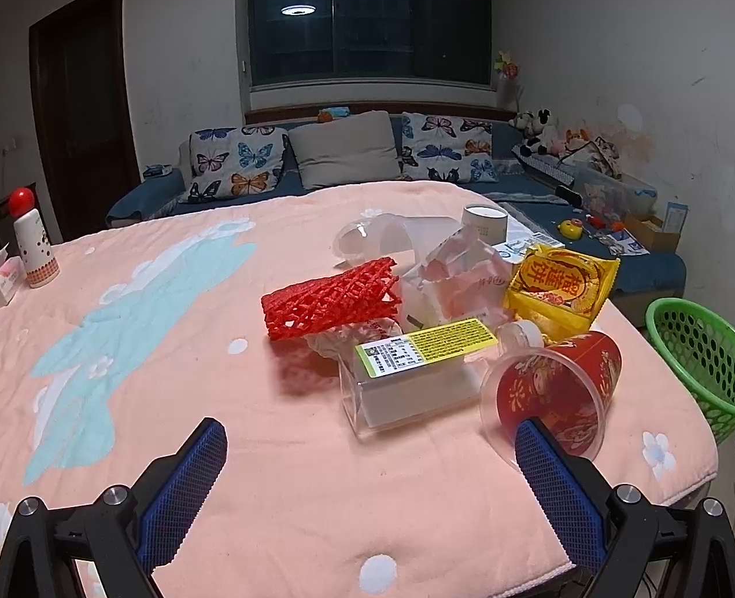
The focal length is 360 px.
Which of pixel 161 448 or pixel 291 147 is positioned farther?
pixel 291 147

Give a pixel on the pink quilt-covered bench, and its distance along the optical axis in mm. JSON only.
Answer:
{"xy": [137, 390], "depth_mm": 276}

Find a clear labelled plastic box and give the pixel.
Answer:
[415,378]

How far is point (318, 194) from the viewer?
68.5cm

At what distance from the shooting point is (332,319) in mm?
257

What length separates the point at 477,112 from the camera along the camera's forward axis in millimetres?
2333

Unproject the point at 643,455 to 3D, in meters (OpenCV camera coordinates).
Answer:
(0.224, 0.122, 0.201)

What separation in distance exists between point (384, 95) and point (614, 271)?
2.804 metres

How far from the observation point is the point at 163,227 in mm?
620

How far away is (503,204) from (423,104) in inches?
46.89

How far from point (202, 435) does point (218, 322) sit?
0.962ft

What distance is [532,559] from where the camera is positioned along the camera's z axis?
0.154 metres

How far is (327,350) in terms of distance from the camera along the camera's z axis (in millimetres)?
280

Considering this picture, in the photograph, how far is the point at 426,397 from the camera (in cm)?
26.4

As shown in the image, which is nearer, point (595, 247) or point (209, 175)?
point (595, 247)

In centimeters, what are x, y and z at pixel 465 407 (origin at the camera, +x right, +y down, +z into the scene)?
(7.6, 8.3, 25.9)

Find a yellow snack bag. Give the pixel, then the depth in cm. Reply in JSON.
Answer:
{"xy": [562, 285], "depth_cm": 29.4}

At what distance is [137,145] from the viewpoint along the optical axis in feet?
6.164

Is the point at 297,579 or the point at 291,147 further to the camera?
the point at 291,147

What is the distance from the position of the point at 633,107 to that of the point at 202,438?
7.378 feet
